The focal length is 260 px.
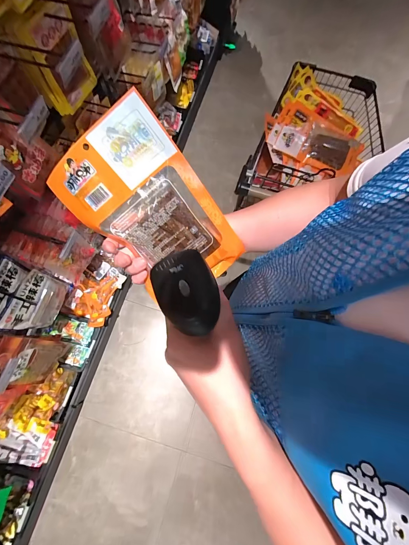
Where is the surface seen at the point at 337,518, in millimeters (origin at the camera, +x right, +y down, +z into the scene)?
(93, 172, 185)

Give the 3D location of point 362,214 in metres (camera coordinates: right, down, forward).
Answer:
(0.136, -0.050, 0.227)

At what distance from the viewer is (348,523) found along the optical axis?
0.18m

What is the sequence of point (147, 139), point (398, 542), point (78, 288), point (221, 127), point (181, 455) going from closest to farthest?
1. point (398, 542)
2. point (147, 139)
3. point (78, 288)
4. point (181, 455)
5. point (221, 127)

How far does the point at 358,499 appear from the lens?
0.575ft

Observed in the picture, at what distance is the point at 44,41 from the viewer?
66.7 centimetres

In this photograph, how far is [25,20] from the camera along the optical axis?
1.997ft

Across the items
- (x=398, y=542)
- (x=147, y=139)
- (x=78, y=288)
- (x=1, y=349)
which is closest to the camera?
(x=398, y=542)

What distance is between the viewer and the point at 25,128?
49.4cm

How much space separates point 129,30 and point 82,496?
2.07m

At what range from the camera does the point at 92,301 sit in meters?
1.17

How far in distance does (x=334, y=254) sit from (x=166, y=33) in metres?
1.37

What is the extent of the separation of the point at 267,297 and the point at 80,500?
144.7 centimetres

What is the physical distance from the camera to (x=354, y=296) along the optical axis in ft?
0.68

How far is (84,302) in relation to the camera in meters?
1.19

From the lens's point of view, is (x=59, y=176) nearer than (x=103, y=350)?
Yes

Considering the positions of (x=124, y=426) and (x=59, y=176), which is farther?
(x=124, y=426)

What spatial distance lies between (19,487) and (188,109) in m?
2.03

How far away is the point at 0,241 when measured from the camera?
880mm

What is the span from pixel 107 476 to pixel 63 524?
248 mm

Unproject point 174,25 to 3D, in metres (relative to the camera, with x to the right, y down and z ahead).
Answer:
(-0.137, -1.117, 1.138)

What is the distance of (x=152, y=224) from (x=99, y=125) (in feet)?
0.41
